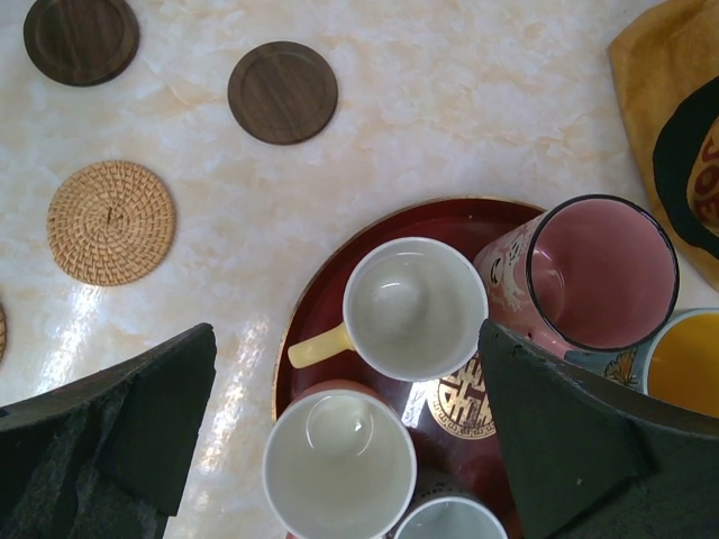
Prompt: Which way should I slide the picture under the crop box to centre the tall pink cup, right or left?
Response: left

Prompt: Would the NumPy slice img[:, img.shape[1] // 2:] include the tall pink cup?
Response: yes

